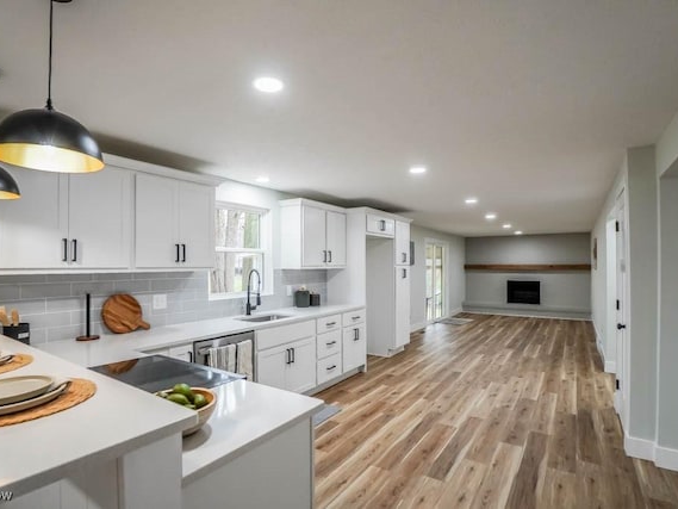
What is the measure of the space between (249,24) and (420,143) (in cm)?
172

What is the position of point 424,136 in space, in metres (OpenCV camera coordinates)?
(0.60, -0.83, 2.74)

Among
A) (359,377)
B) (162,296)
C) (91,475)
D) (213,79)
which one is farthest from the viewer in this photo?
(359,377)

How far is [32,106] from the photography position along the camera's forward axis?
7.09 ft

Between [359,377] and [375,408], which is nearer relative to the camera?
[375,408]

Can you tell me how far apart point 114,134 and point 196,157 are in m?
0.69

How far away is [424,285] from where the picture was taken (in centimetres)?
887

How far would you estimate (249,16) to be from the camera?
4.64ft

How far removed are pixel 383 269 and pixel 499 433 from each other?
9.92 feet

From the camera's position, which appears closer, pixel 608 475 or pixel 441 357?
pixel 608 475

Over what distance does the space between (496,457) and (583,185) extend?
10.2 ft

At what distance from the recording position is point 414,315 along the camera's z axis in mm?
8403

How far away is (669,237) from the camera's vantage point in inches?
106

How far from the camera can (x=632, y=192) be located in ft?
9.64

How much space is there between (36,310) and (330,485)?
230 centimetres

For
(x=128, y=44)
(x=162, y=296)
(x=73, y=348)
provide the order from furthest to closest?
1. (x=162, y=296)
2. (x=73, y=348)
3. (x=128, y=44)

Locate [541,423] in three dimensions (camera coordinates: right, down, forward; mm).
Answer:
(1839, 1539, 3580)

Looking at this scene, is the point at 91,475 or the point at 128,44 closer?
the point at 91,475

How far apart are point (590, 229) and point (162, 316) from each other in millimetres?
9677

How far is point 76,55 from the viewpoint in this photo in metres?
1.65

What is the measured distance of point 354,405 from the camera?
13.0ft

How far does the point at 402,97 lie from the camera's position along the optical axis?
6.89ft

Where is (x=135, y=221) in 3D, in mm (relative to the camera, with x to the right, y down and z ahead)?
(-1542, -252, 2885)
